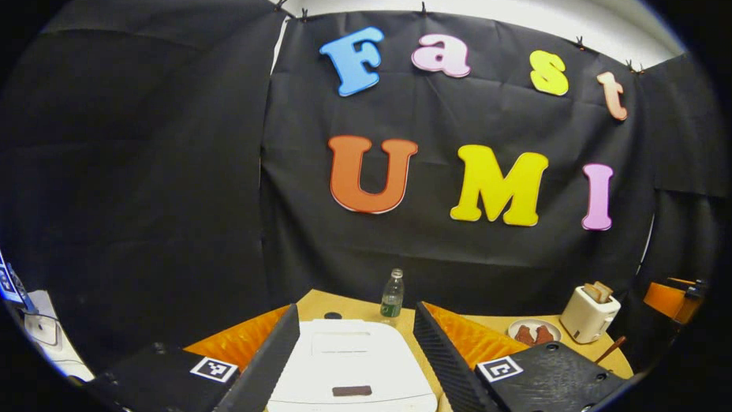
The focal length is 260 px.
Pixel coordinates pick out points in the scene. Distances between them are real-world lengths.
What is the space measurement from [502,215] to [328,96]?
0.794 m

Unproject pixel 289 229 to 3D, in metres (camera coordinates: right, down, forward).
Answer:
(-0.287, 0.101, 0.916)

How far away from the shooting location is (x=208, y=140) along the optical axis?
0.652m

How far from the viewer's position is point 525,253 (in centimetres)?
76.1

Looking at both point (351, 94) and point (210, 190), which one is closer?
point (210, 190)

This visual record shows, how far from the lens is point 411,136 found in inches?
32.29

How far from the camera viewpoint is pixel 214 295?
2.346 feet

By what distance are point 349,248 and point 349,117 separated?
0.529 metres

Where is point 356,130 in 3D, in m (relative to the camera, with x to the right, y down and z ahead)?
(-0.032, -0.301, 0.850)

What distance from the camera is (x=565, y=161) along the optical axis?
2.259ft

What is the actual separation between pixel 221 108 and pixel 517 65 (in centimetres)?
107.0

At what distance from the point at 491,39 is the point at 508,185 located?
0.656 m

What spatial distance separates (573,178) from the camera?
69.2 centimetres

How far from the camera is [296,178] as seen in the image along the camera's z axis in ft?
2.898

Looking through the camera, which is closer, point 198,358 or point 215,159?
point 198,358

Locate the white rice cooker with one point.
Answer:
(349,370)

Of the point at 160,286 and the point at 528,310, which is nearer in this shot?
the point at 160,286

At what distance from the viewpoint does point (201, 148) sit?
0.636m
